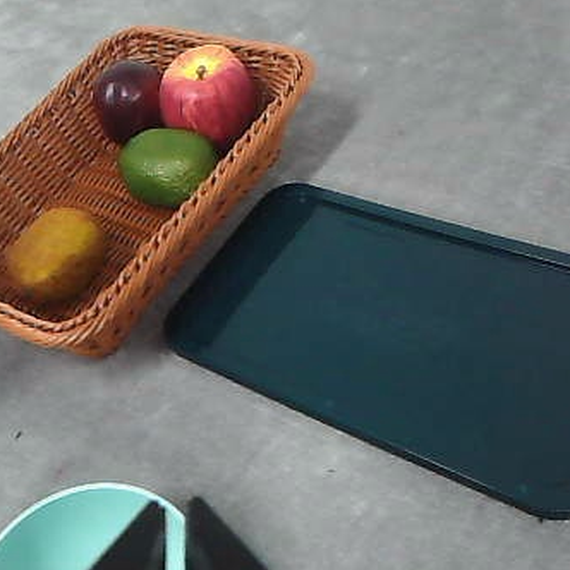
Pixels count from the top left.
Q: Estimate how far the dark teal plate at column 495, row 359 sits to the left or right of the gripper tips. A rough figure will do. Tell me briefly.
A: It comes to 18 centimeters right.
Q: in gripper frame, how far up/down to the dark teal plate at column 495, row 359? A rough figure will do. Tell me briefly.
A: It's 9 centimeters down in the gripper's frame.
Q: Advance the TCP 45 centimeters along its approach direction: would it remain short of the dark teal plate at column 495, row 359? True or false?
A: false
